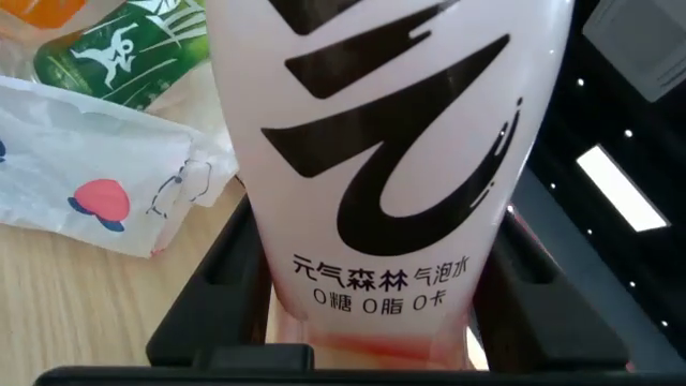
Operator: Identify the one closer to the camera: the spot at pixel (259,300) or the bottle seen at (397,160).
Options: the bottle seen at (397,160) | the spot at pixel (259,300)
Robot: the bottle seen at (397,160)
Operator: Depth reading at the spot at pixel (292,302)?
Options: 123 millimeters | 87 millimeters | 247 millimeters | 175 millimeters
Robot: 87 millimeters
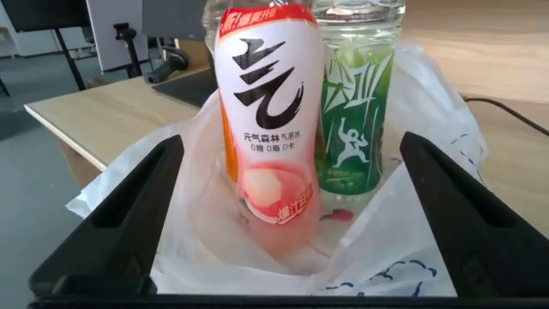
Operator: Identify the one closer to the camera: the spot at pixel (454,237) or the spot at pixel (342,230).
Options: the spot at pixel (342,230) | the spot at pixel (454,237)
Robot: the spot at pixel (454,237)
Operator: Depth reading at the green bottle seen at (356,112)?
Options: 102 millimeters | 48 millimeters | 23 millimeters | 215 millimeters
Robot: 215 millimeters
